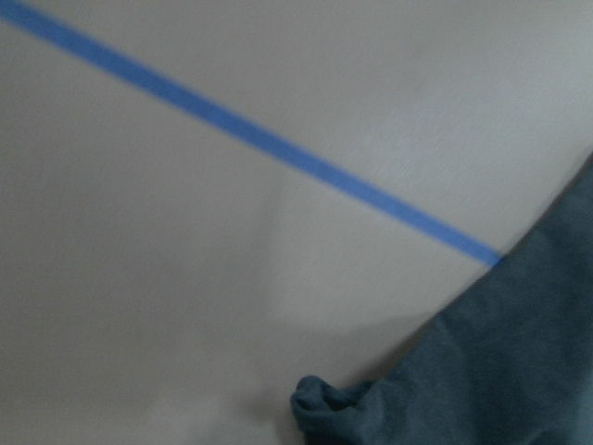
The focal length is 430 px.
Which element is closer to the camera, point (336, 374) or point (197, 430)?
point (197, 430)

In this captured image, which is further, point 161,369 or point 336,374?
point 336,374

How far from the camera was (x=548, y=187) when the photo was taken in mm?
254

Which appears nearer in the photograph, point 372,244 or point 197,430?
point 197,430

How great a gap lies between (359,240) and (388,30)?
112 millimetres

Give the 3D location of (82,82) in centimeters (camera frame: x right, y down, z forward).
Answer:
(-8.7, -5.8, 17.6)

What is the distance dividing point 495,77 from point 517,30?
0.04m

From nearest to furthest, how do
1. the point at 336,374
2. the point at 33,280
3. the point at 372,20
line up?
the point at 33,280
the point at 336,374
the point at 372,20

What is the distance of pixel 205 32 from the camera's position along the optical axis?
0.19m

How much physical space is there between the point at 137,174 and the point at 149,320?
60 millimetres

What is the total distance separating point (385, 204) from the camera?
216 mm

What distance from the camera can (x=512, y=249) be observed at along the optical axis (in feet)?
0.78

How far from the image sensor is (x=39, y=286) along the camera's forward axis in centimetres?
16.3

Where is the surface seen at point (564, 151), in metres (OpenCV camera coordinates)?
(0.163, -0.045, 0.262)

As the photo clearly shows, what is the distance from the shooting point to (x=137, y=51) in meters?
0.18

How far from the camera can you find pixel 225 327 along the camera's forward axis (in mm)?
184

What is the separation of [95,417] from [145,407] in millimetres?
18

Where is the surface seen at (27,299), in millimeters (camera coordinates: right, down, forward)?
(-101, 28, 161)

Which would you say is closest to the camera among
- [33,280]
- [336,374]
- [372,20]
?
[33,280]

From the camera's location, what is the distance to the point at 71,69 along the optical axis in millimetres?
175

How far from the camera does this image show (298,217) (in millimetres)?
200

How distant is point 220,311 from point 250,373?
0.03m

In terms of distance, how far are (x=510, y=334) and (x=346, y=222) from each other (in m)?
0.11
